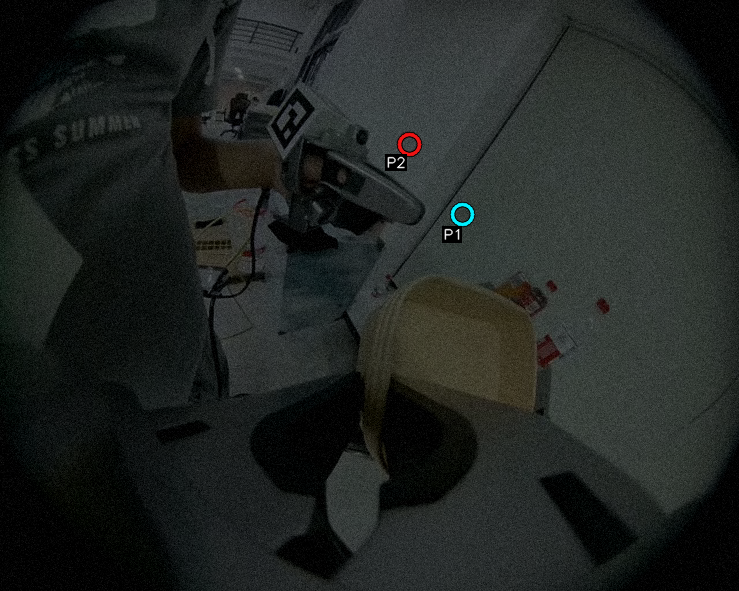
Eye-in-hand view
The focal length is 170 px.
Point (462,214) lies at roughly 83.2 centimeters from the camera.
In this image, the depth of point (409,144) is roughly 75.1 centimeters.
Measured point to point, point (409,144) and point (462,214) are 47.1 centimeters apart.
